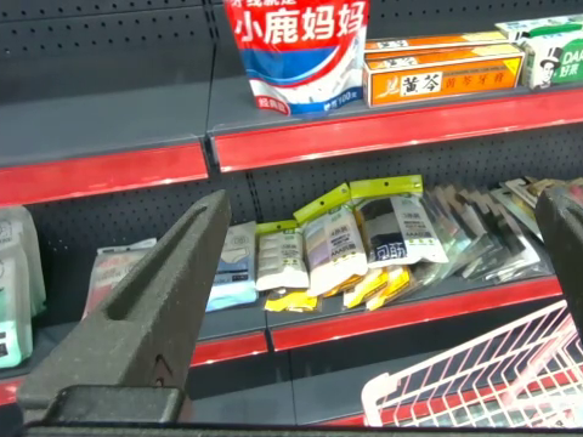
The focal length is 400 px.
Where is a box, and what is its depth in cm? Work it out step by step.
Location: (479, 68)
Opposite edges: (363, 85), (521, 64)
Span in pixels = √((521 - 363)² + (85 - 64)²) = 159 px
Real span ≈ 18.9 cm
Distance = focal length × real span / span in pixels = 400 × 18.9 / 159 = 47.5 cm
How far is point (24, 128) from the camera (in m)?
0.463
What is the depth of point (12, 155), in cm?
41.7
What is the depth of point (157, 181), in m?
0.436
